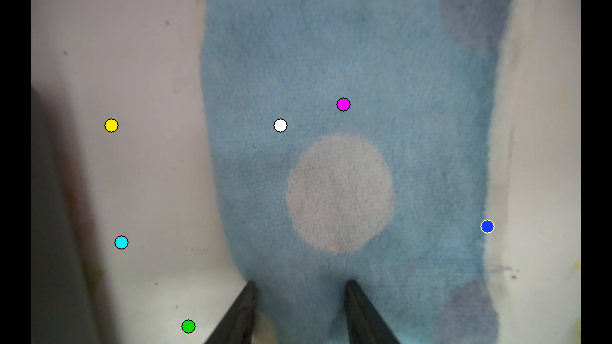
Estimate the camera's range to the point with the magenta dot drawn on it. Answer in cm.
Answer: 8.5
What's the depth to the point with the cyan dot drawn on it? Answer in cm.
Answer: 9.4
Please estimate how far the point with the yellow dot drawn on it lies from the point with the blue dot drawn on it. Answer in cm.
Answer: 18.1
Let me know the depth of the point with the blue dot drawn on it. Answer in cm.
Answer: 9.2
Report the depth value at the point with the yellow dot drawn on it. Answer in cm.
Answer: 8.7
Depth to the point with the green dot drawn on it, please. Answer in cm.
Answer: 10.0
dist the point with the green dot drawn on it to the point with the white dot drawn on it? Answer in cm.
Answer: 10.7
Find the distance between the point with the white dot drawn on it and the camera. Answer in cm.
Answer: 8.6
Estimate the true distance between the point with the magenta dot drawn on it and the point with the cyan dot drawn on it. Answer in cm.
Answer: 12.2
